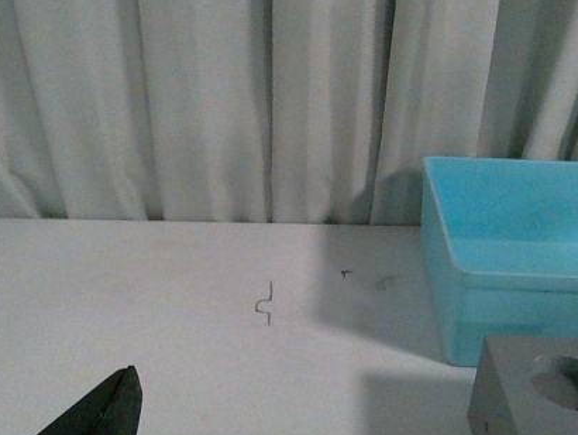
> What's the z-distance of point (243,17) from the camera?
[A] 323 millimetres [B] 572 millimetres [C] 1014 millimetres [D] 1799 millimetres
[B]
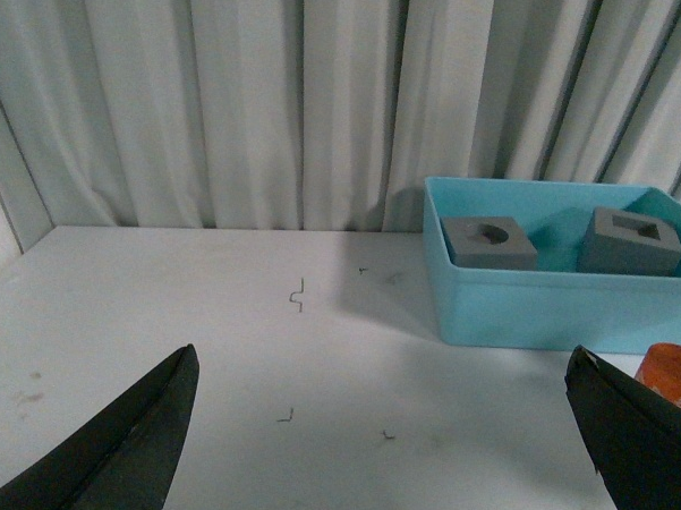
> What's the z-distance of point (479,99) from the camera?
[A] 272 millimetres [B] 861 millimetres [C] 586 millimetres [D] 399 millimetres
[C]
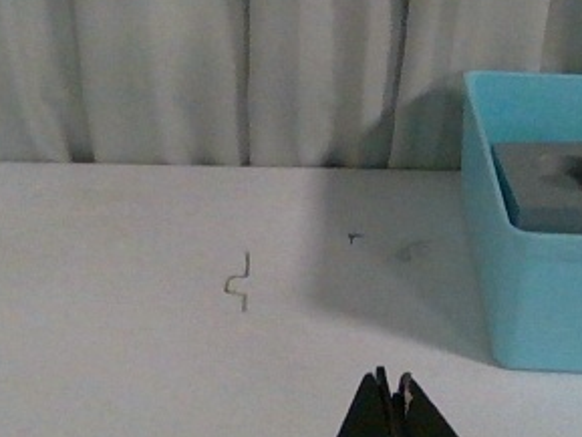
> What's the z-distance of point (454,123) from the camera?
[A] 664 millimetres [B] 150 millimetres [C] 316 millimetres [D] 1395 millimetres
[A]
